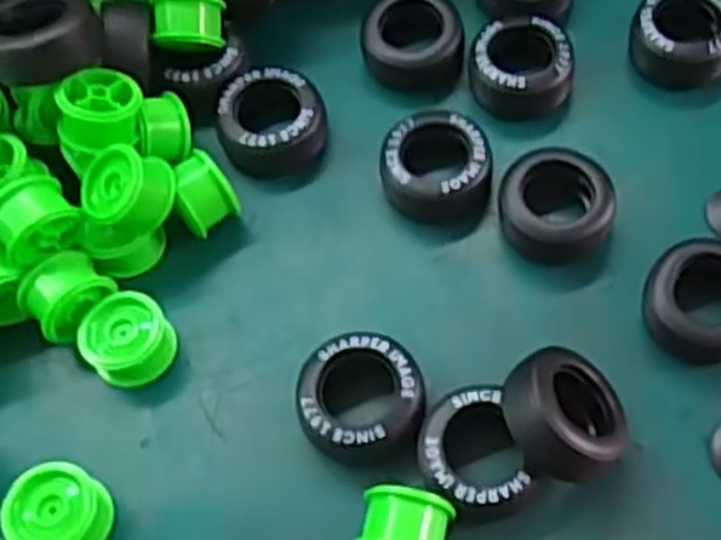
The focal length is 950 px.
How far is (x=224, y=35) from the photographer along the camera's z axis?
46.0 cm

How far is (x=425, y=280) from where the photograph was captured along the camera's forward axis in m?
0.415

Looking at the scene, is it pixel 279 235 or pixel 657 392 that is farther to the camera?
pixel 279 235

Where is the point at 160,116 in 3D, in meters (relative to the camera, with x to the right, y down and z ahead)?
(-0.086, -0.067, 0.431)

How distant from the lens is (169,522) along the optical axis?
0.379 meters

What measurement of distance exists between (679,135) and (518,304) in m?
0.118

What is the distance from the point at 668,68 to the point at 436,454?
0.224 m

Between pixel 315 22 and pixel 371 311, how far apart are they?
165 mm

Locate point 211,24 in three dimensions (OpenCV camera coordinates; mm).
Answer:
(-67, -113, 452)

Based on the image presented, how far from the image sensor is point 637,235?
416 millimetres

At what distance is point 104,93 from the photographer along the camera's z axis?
0.414 m

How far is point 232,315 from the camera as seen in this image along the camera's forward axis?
0.420 meters

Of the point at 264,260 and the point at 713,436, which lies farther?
the point at 264,260

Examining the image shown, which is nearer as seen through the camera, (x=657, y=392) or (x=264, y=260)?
(x=657, y=392)

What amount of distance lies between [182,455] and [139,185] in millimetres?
109

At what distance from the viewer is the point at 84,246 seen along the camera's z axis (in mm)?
417

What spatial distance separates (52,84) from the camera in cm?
41.7

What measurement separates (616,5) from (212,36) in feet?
0.662

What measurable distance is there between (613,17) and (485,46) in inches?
3.18

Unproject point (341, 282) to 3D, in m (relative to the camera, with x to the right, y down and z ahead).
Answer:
(-0.007, 0.006, 0.416)

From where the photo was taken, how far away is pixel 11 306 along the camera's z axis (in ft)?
1.362
